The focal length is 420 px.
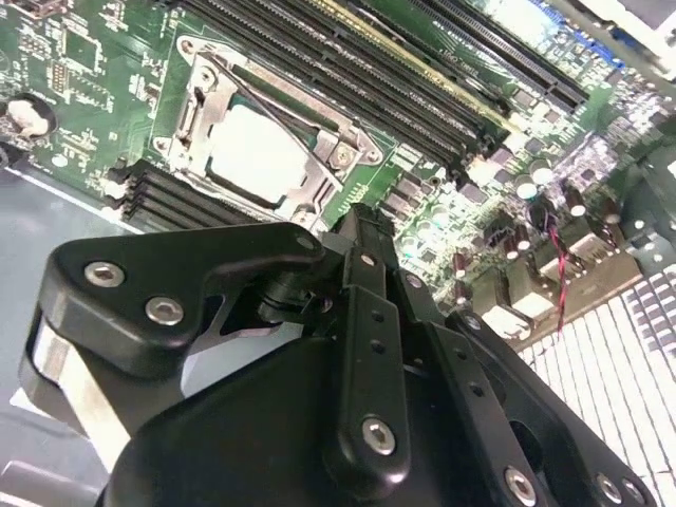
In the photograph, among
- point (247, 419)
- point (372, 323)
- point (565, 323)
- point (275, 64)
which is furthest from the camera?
point (565, 323)

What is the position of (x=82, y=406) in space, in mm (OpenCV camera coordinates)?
(-41, 25, 68)

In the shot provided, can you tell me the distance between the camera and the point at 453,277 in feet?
0.79

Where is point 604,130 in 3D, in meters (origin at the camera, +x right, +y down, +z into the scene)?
(0.111, -0.050, 0.171)

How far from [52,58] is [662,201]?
0.893ft

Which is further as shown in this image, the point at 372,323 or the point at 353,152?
the point at 353,152

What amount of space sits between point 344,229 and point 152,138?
0.13 meters

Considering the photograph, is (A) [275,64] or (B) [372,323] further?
(A) [275,64]

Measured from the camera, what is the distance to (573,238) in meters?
0.20

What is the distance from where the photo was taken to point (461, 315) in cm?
11.7

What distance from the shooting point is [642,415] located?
15.1cm

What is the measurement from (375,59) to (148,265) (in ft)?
0.43

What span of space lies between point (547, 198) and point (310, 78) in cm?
12.2

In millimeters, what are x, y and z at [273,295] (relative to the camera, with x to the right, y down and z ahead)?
(-16, 11, 106)

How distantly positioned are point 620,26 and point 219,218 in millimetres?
201

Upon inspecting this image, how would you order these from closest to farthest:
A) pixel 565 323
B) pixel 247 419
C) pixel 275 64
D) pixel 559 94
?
1. pixel 247 419
2. pixel 559 94
3. pixel 275 64
4. pixel 565 323

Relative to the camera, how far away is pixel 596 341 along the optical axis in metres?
0.18

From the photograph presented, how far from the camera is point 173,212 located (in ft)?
0.80

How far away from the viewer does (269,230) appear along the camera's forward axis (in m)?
0.11

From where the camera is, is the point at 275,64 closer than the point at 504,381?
No

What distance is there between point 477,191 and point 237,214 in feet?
0.42

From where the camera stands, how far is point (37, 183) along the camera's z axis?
0.786 ft

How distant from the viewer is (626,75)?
0.16 metres
